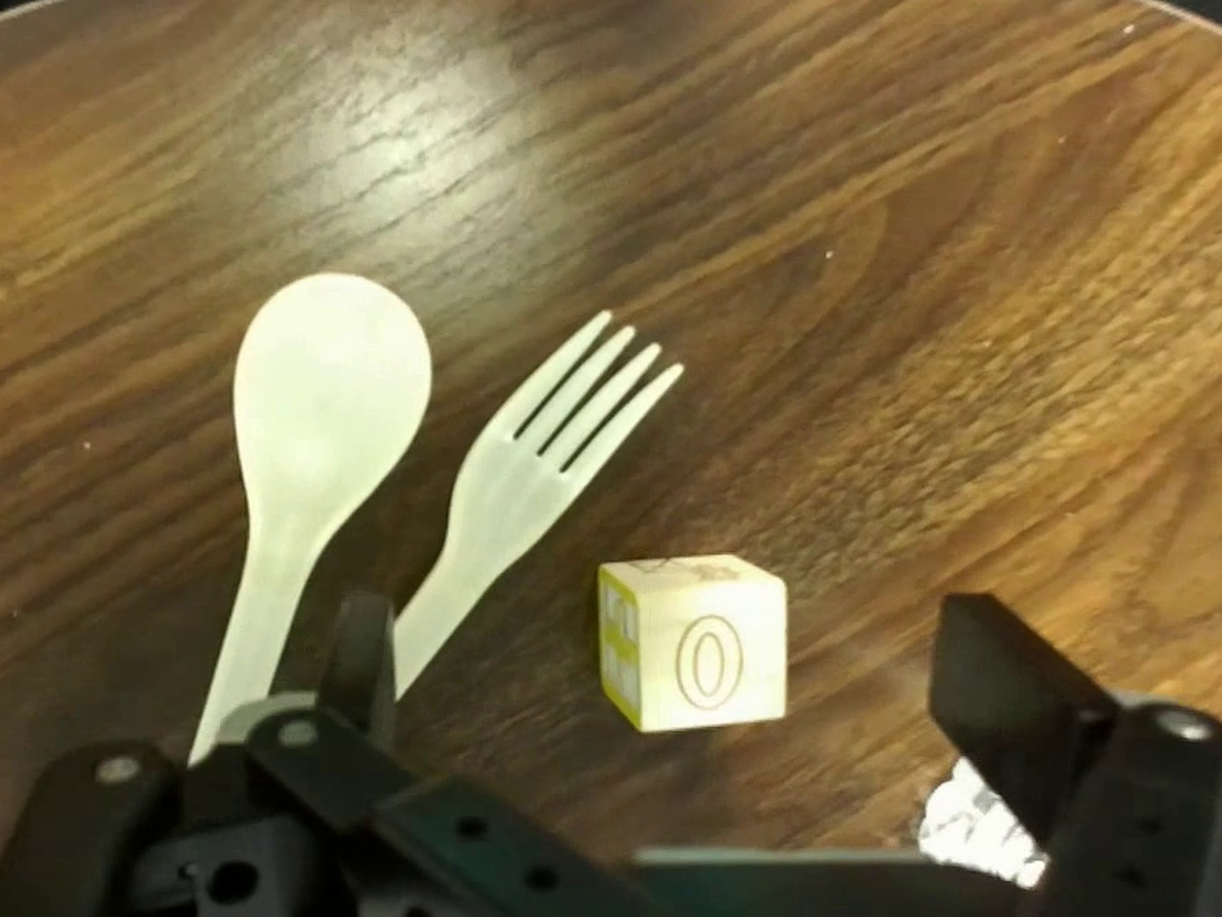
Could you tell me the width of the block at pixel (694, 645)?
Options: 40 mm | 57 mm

40 mm

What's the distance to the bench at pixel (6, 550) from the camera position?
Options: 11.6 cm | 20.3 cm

20.3 cm

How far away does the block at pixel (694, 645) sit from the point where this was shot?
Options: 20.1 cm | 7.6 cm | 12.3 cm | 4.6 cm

20.1 cm

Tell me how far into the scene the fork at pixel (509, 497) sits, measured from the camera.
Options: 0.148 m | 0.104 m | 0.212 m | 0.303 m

0.212 m

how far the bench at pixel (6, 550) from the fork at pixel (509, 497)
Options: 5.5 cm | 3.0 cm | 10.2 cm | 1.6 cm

10.2 cm

